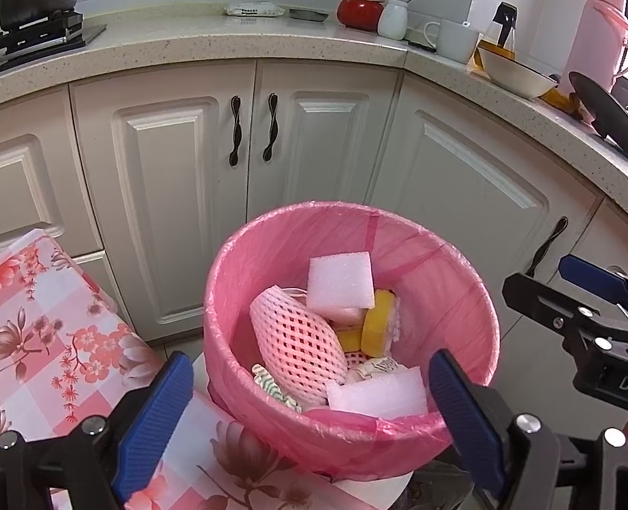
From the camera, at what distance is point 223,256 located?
25.9 cm

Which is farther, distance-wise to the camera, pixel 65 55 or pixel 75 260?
pixel 75 260

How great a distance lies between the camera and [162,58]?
375mm

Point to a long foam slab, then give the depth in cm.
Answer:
[376, 392], 26.8 cm

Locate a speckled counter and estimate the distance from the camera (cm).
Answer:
[202, 47], 39.2 cm

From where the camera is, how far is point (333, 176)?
0.721 metres

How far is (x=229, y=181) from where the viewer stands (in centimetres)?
60.7

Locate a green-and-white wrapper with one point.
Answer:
[274,389]

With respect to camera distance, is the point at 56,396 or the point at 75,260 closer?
the point at 56,396

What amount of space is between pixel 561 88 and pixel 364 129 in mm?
509

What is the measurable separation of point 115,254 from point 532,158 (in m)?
0.736

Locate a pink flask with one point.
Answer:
[600, 36]

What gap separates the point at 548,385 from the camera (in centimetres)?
44.8

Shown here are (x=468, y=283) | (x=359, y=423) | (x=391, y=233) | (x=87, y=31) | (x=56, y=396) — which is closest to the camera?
(x=359, y=423)

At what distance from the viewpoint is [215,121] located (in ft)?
1.682

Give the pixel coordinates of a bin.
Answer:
[225, 323]

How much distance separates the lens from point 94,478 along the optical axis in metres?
0.048

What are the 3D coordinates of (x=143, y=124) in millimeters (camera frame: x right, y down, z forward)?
(-263, -205, 454)

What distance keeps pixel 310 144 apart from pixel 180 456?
568 mm

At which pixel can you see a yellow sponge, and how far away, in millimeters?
(376, 325), 336 millimeters

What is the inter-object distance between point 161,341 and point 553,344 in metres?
0.884

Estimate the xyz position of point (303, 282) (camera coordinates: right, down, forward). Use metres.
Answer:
(-0.012, 0.032, 0.387)

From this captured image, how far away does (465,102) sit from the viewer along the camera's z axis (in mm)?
490
